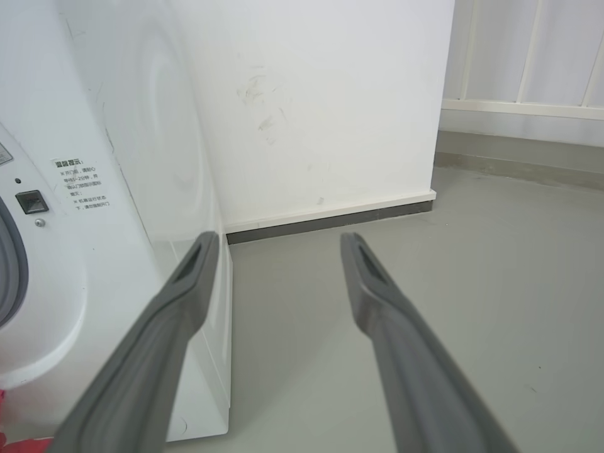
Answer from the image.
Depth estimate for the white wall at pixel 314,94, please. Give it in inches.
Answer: About 33.0 inches.
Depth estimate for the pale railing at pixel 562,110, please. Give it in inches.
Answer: About 50.9 inches.
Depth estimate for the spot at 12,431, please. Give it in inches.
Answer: About 16.8 inches.
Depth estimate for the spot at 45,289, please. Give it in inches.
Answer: About 12.9 inches.
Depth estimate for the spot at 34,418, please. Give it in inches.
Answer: About 16.4 inches.
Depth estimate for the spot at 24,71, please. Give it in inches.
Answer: About 8.0 inches.
